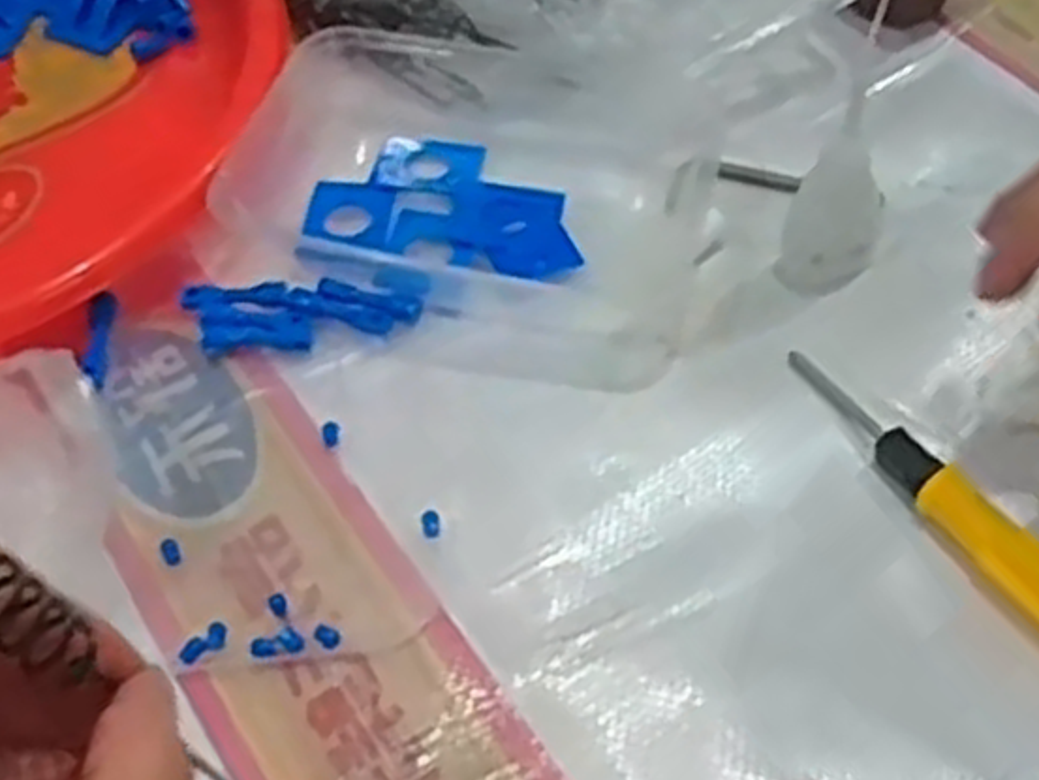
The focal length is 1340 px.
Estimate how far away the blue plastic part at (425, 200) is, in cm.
50.0
